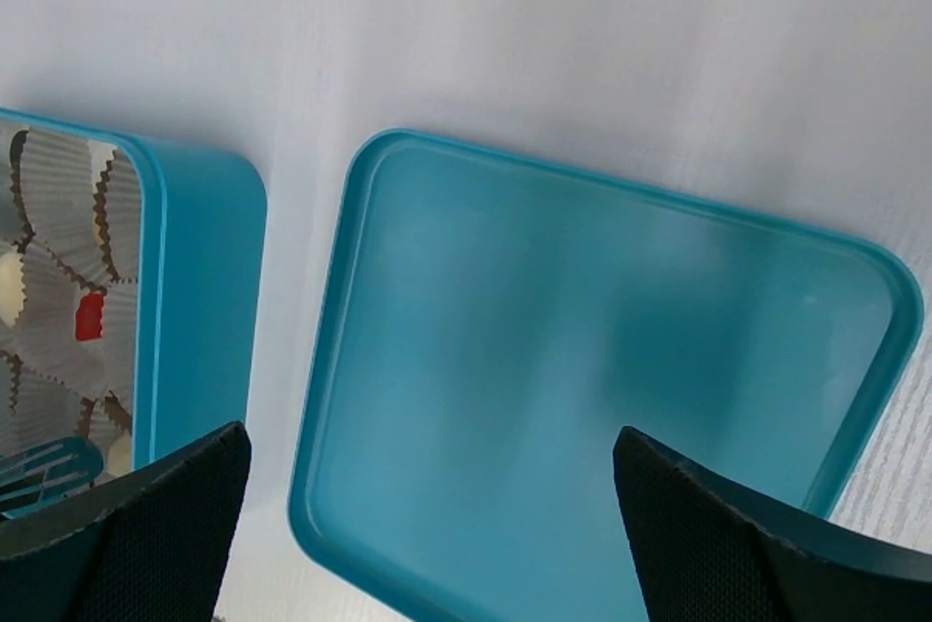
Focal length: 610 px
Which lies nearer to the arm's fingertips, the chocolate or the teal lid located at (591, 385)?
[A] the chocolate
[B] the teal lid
B

